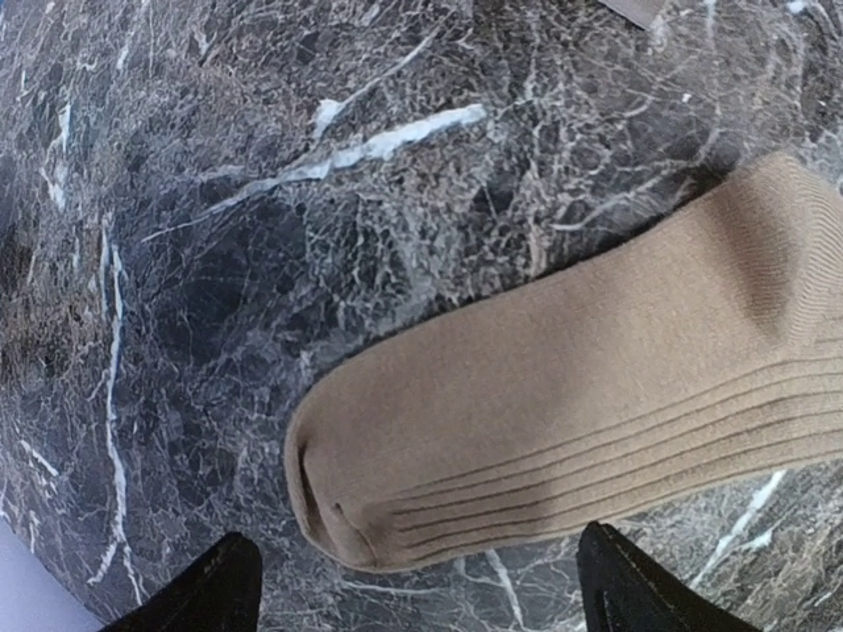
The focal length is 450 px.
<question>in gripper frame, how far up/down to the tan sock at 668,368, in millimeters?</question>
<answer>Move 35 mm up.</answer>
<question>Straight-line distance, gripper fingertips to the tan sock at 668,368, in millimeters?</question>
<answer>Looks like 75 mm.</answer>
